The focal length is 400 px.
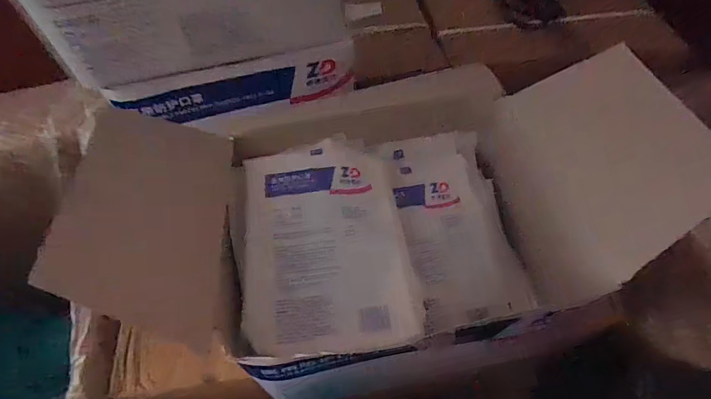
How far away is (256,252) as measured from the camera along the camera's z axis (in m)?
0.317

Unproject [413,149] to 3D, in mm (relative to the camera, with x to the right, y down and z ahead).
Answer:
(60, -52, 405)

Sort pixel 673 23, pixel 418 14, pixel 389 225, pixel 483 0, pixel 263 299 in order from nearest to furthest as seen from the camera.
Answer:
1. pixel 263 299
2. pixel 389 225
3. pixel 673 23
4. pixel 418 14
5. pixel 483 0

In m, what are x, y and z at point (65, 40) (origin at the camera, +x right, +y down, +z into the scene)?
(-0.251, -0.138, 0.342)

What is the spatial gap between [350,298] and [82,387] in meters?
0.299

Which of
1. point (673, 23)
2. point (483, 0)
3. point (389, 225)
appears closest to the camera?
point (389, 225)

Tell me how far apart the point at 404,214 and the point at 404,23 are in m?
0.506

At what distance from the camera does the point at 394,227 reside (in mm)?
338

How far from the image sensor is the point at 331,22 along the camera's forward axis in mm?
740

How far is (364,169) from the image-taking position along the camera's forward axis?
36.2cm

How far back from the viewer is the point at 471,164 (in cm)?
41.5

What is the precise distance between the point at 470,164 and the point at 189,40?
308 mm

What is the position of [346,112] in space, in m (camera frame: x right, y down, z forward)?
(-0.009, -0.089, 0.406)

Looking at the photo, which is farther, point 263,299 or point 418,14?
point 418,14

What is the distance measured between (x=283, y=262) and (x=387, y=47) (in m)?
0.563

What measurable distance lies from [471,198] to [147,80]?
0.345 metres

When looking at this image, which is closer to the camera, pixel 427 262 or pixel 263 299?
pixel 263 299

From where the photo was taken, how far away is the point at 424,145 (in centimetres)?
41.2

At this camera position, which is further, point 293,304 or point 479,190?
point 479,190

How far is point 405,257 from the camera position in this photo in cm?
32.9

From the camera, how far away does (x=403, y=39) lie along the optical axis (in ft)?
2.430

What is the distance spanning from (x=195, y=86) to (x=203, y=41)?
0.050 meters

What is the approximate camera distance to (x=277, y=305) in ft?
0.993
